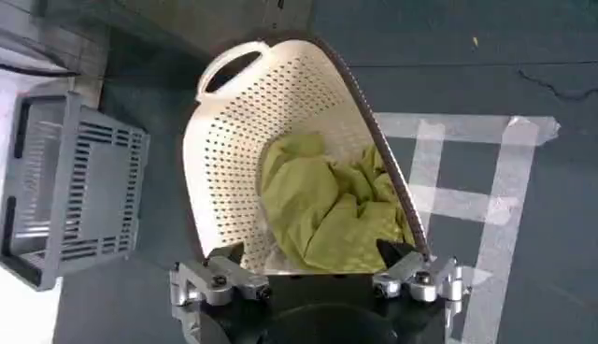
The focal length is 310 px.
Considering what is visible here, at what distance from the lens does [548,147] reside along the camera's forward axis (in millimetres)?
679

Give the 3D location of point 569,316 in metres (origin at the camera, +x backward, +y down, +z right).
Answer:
(-0.636, 0.291, 0.559)

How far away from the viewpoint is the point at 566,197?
655 mm

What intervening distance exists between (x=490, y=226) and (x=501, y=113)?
0.888ft

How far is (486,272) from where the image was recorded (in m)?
0.72

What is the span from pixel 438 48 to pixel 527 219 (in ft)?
1.57

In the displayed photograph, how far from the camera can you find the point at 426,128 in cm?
81.6

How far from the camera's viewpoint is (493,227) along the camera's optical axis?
2.357 feet

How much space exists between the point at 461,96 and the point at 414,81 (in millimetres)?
128

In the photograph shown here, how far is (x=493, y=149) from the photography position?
73.3cm

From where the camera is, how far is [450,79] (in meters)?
0.80

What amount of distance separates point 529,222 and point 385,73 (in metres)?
0.52

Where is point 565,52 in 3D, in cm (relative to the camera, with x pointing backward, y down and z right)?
(-68.0, -27.3, 59.0)

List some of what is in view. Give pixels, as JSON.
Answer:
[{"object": "green cloth", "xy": [327, 210]}]

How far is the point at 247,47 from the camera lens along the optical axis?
59.3 centimetres
